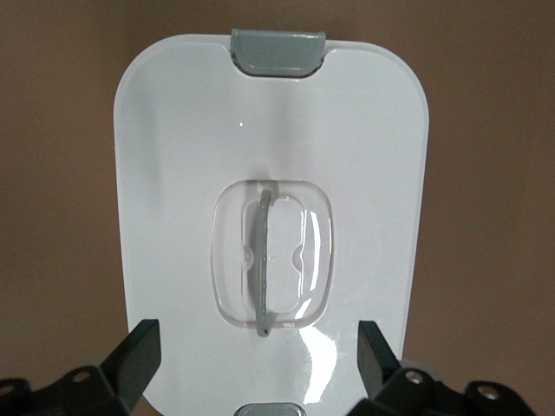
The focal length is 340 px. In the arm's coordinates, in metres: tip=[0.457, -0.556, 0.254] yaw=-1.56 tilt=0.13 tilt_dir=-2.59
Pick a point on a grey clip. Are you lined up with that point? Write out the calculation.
Grey clip: pixel (261, 52)
Spot straight below the gripper: (258, 267)
Offset right in the image ≈ 0.007 m
Offset up in the image ≈ 0.155 m
Image right, in the arm's axes = (cos(yaw), sin(yaw)) = (cos(-1.56), sin(-1.56)) = (0.011, -1.000)
Image up, in the arm's axes = (-sin(yaw), cos(yaw)) = (1.000, 0.011)
Move = offset right * image right + offset up * image up = 0.007 * (0.011, -1.000) + 0.155 * (1.000, 0.011) = (0.155, -0.005) m
Goal = tip + move = (0.457, -0.556) + (0.155, -0.005) = (0.612, -0.561) m
Length of the move = sqrt(0.155^2 + (-0.005)^2) = 0.155 m
Lined up (within 0.02 m)? 0.155 >= 0.02, so no
